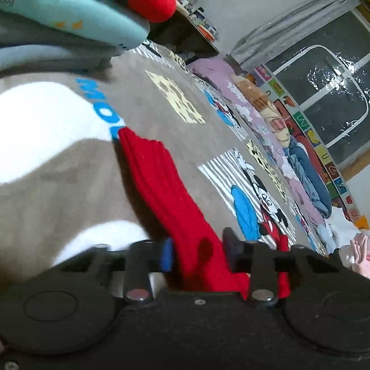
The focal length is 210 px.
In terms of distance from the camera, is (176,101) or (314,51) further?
(314,51)

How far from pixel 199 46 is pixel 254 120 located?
1002 mm

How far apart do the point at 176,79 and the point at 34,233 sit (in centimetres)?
54.3

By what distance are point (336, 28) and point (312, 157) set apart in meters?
1.317

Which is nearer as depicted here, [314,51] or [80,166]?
[80,166]

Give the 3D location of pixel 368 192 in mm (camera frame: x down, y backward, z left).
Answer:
(78, -1451, -1727)

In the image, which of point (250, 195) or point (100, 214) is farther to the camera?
point (250, 195)

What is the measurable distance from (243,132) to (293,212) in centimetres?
42.5

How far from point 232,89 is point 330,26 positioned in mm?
1294

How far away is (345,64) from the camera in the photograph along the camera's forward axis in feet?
4.096

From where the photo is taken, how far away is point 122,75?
0.886 feet

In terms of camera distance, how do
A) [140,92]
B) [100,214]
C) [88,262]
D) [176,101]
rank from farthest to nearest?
1. [176,101]
2. [140,92]
3. [100,214]
4. [88,262]

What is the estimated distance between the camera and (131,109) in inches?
9.22

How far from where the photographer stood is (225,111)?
0.855 m

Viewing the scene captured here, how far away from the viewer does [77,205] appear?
0.118 m

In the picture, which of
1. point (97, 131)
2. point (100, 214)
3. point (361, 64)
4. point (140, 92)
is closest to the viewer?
point (100, 214)

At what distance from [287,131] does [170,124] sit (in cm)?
126.8

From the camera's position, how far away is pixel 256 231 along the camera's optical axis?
31.2 centimetres

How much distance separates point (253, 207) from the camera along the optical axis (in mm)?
372

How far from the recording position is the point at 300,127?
1545 mm

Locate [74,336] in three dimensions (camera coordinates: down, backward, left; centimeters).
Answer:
(4.0, -4.0, 3.1)

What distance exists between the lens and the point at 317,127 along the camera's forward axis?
1.525 metres

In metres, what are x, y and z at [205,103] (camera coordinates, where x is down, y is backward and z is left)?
(-0.257, -0.627, -0.061)
